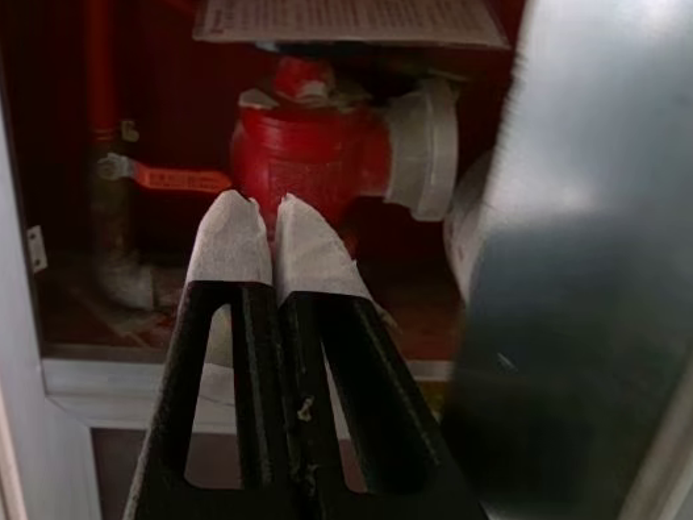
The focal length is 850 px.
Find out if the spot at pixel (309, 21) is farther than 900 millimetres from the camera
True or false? False
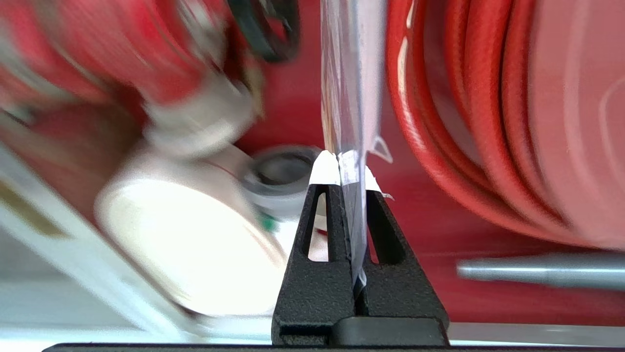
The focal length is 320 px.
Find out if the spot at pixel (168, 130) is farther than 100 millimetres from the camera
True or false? True
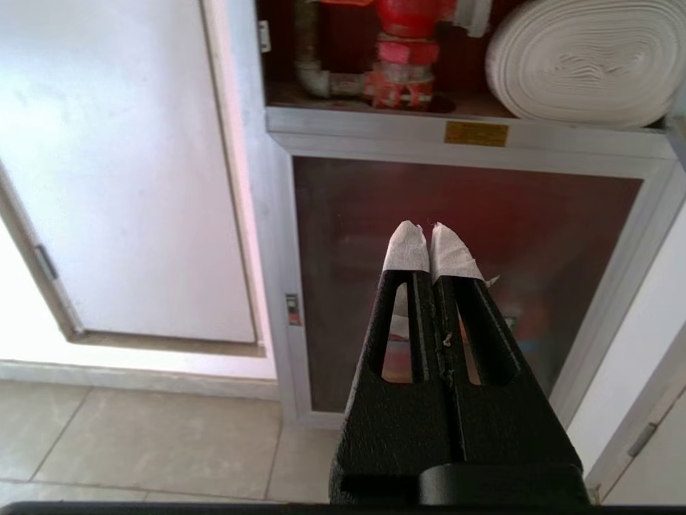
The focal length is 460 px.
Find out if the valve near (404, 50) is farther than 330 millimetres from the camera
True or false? True
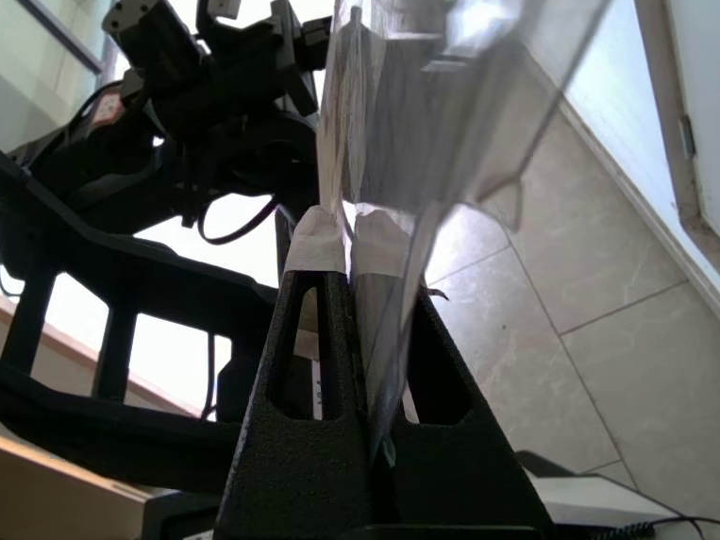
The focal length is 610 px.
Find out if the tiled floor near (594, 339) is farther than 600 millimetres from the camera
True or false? True
